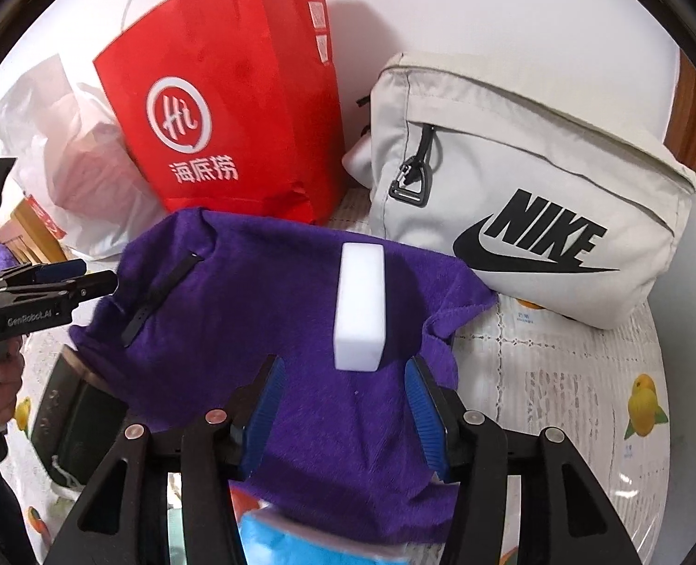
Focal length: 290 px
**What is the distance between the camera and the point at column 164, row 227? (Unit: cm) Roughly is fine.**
About 29 cm.

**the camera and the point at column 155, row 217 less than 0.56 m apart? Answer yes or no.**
Yes.

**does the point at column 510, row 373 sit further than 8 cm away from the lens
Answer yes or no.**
Yes.

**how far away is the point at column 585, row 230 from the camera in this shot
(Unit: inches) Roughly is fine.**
I'd say 6 in.

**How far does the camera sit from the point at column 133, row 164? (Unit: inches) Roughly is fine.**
Close to 12 in.

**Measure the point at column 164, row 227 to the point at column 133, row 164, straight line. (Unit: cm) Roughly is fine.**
About 13 cm.

